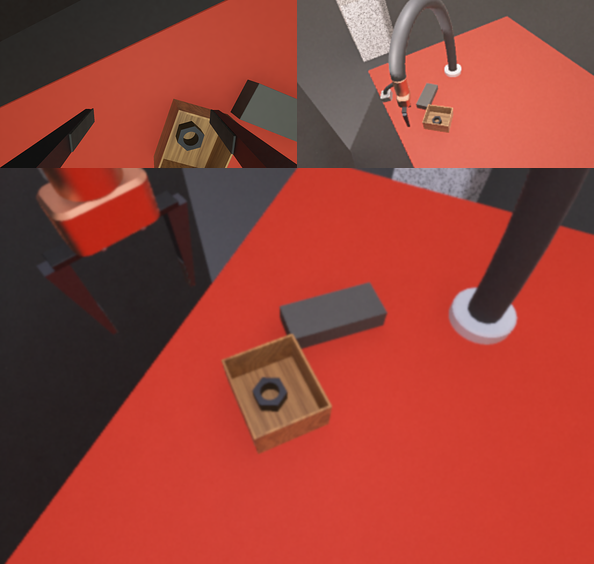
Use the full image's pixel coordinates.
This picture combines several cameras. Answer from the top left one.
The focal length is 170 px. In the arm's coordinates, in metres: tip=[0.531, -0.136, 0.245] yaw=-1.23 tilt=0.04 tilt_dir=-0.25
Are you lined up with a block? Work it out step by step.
Block: pixel (267, 109)
Where the gripper would land: (150, 78)
Offset right in the image: about 0.175 m
Offset up in the image: about -0.043 m
Image right, in the arm's axes = (cos(yaw), sin(yaw)) = (cos(-1.23), sin(-1.23)) = (0.334, -0.942)
Image up, in the arm's axes = (-sin(yaw), cos(yaw)) = (0.942, 0.334)
Move = offset right * image right + offset up * image up = 0.175 * (0.334, -0.942) + (-0.043) * (0.942, 0.334) = (0.018, -0.179) m
Target = tip + move = (0.531, -0.136) + (0.018, -0.179) = (0.549, -0.315) m
Length of the move = sqrt(0.018^2 + (-0.179)^2) = 0.180 m
Lined up (within 0.02 m)? 0.180 >= 0.02, so no
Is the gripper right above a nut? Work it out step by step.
Nut: pixel (191, 141)
Where the gripper would land: (150, 78)
Offset right in the image: about 0.069 m
Offset up in the image: about -0.105 m
Image right, in the arm's axes = (cos(yaw), sin(yaw)) = (cos(-1.23), sin(-1.23)) = (0.334, -0.942)
Image up, in the arm's axes = (-sin(yaw), cos(yaw)) = (0.942, 0.334)
Move = offset right * image right + offset up * image up = 0.069 * (0.334, -0.942) + (-0.105) * (0.942, 0.334) = (-0.076, -0.100) m
Target = tip + move = (0.531, -0.136) + (-0.076, -0.100) = (0.455, -0.236) m
Length of the move = sqrt((-0.076)^2 + (-0.100)^2) = 0.126 m
Lined up (within 0.02 m)? 0.126 >= 0.02, so no
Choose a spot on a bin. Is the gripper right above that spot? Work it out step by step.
Bin: pixel (194, 158)
Where the gripper would land: (150, 78)
Offset right in the image: about 0.079 m
Offset up in the image: about -0.143 m
Image right, in the arm's axes = (cos(yaw), sin(yaw)) = (cos(-1.23), sin(-1.23)) = (0.334, -0.942)
Image up, in the arm's axes = (-sin(yaw), cos(yaw)) = (0.942, 0.334)
Move = offset right * image right + offset up * image up = 0.079 * (0.334, -0.942) + (-0.143) * (0.942, 0.334) = (-0.108, -0.122) m
Target = tip + move = (0.531, -0.136) + (-0.108, -0.122) = (0.423, -0.258) m
Length of the move = sqrt((-0.108)^2 + (-0.122)^2) = 0.163 m
Lined up (within 0.02 m)? 0.163 >= 0.02, so no
